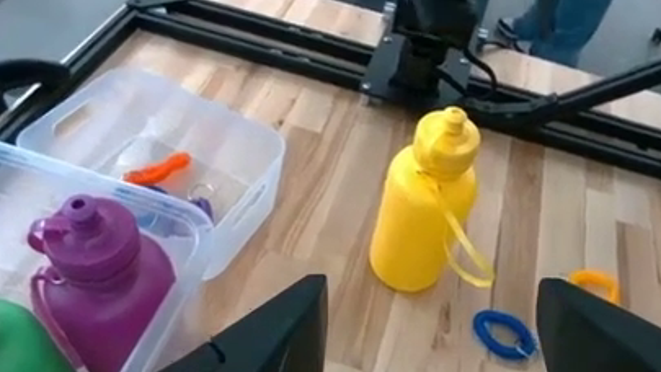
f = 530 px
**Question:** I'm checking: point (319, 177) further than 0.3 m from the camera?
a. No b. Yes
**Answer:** b

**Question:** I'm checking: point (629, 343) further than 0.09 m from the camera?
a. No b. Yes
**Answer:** a

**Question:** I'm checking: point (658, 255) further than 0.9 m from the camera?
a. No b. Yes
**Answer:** a

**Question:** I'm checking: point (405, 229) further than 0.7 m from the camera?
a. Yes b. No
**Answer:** b

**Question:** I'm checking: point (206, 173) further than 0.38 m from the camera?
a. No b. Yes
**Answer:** b

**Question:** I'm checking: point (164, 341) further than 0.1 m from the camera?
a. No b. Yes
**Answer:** b

